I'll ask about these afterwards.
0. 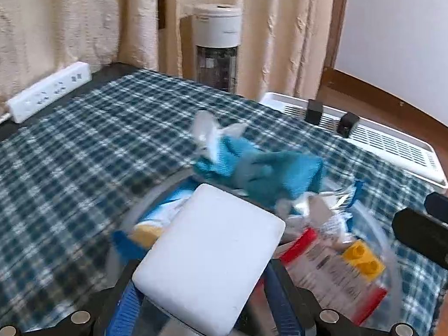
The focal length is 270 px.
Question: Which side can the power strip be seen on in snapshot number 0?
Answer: Left

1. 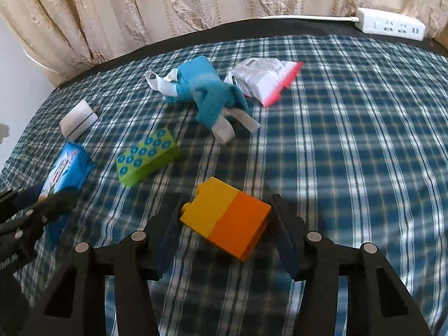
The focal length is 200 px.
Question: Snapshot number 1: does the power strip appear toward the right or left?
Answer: Right

